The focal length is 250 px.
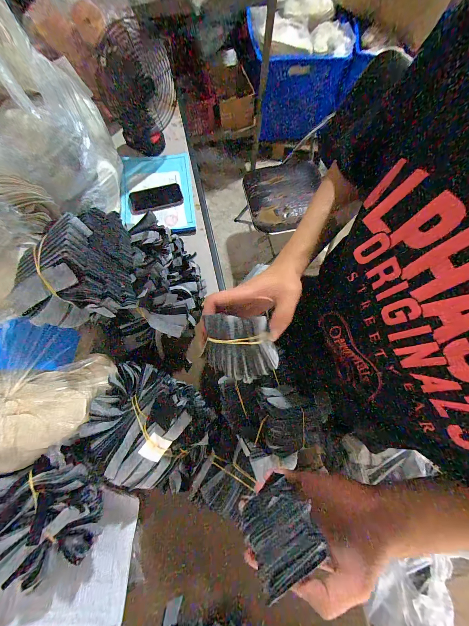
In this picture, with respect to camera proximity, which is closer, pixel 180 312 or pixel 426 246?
pixel 426 246

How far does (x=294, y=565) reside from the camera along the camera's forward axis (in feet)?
0.726

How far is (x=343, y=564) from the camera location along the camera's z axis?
0.745 feet

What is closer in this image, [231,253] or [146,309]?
[146,309]

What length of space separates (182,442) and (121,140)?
36.57 inches

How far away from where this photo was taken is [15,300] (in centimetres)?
36.4

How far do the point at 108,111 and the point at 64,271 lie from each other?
0.767 meters

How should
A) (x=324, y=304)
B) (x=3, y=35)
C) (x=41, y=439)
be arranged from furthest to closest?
1. (x=3, y=35)
2. (x=41, y=439)
3. (x=324, y=304)

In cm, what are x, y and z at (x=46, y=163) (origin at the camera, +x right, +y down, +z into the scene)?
(-41.4, -33.0, 54.4)

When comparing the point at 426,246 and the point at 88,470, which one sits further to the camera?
the point at 88,470

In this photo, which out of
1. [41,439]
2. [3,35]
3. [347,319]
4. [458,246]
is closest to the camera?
[458,246]

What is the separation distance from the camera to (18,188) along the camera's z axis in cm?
42.9

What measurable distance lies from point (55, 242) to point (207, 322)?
26.5 cm

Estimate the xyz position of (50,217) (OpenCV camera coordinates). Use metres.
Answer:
(-0.348, -0.180, 0.466)

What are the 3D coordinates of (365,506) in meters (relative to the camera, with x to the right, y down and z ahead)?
(0.130, 0.193, 0.245)

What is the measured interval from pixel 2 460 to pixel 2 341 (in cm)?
20.1

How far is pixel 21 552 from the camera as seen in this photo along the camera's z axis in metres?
0.380

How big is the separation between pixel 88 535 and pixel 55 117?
791mm

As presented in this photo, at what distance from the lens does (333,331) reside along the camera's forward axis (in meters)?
0.297

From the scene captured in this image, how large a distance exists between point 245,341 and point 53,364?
35.3cm

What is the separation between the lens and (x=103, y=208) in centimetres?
67.2

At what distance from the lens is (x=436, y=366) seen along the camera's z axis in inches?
8.03

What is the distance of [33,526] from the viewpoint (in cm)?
39.4
